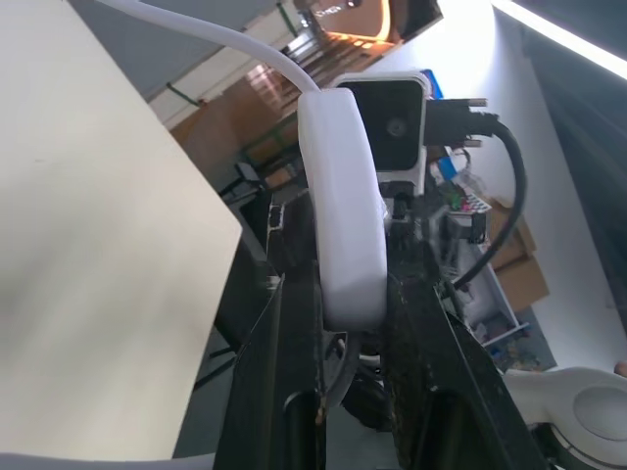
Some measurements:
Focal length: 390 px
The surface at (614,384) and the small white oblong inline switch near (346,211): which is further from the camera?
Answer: The surface at (614,384)
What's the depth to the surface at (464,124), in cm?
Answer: 17.7 centimeters
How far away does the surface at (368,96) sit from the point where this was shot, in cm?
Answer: 17.2 centimeters
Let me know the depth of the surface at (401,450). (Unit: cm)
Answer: 7.3 centimeters
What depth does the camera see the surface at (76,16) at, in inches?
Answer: 21.3 inches
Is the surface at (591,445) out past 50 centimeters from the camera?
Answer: No
